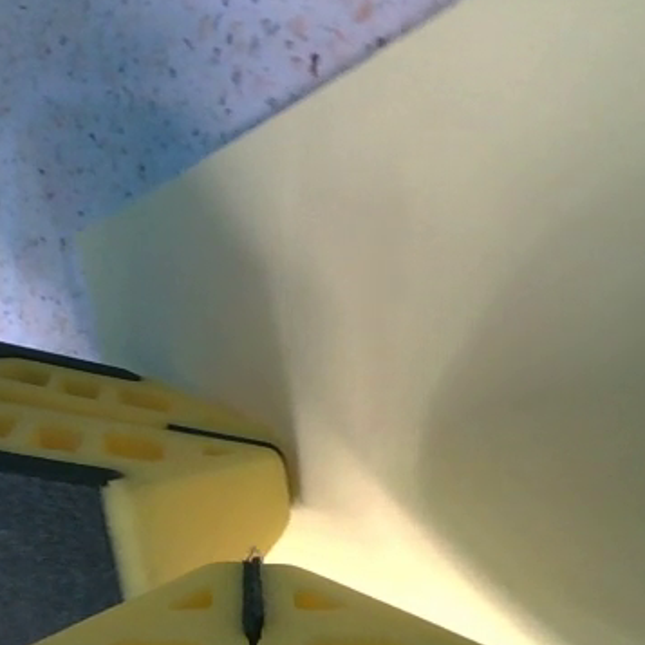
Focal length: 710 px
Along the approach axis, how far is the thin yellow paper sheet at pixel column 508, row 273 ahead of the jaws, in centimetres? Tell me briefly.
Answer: Approx. 2.6 cm.
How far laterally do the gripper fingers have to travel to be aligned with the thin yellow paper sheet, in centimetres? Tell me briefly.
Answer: 3.6 cm right, more or less.
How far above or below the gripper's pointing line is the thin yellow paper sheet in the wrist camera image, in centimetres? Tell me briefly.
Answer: 3.6 cm up.
